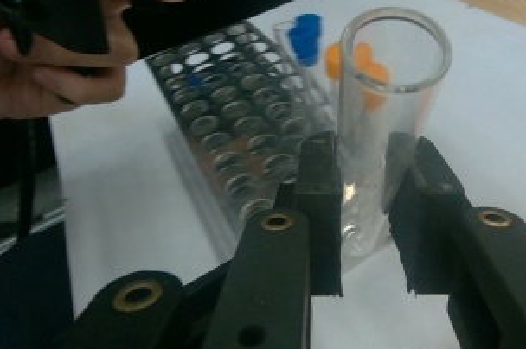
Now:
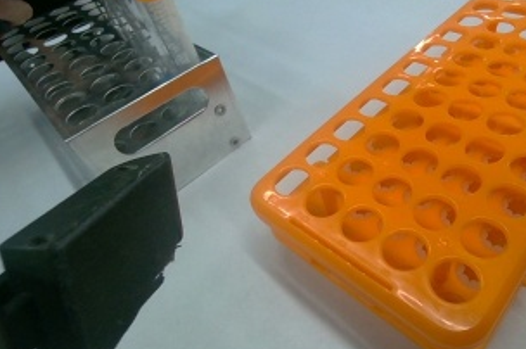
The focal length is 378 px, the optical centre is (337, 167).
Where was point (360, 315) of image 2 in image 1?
out of view
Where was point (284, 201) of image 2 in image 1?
out of view
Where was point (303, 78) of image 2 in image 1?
[466, 159]
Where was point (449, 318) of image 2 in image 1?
out of view
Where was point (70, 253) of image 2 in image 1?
on the gripper
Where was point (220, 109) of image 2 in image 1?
hidden
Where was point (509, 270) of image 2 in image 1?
out of view
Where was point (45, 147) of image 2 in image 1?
[182, 181]
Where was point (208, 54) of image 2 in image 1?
hidden
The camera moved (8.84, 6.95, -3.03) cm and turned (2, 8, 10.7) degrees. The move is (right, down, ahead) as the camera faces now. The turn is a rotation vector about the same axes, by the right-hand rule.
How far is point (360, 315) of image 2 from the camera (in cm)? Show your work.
In image 1: out of view, so can't triangulate
Estimated depth ~ 18.5 cm
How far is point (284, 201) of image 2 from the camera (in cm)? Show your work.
In image 1: out of view, so can't triangulate
Estimated depth ~ 18.0 cm
